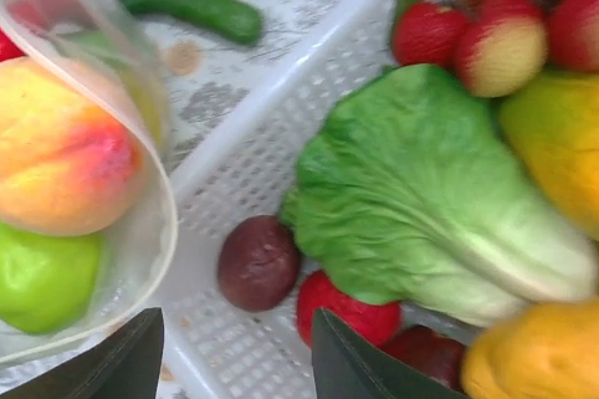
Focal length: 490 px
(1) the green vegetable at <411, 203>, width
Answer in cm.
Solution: 11.0 cm.
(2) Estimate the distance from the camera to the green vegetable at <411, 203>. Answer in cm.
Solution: 24.7 cm.
